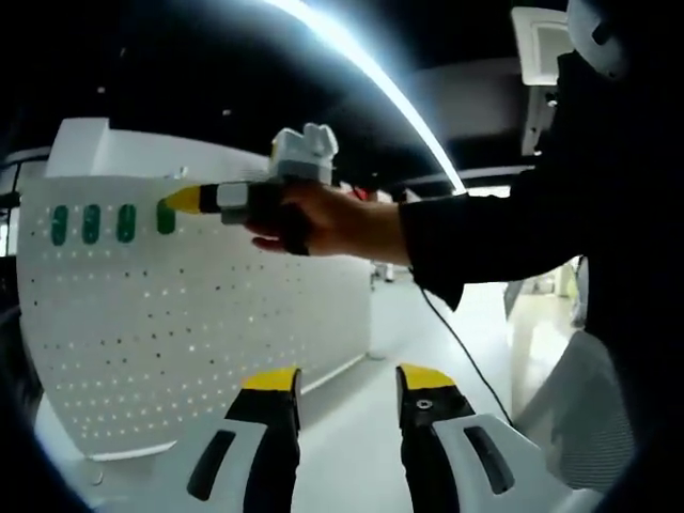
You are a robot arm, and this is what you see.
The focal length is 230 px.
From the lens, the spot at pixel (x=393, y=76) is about 1.892 m away.
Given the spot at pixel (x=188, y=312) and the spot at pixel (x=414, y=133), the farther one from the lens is the spot at pixel (x=414, y=133).
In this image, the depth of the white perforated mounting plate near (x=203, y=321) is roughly 0.254 m.
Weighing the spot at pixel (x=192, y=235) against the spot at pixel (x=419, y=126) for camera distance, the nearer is the spot at pixel (x=192, y=235).
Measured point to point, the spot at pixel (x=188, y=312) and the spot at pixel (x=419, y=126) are 2.928 m apart.
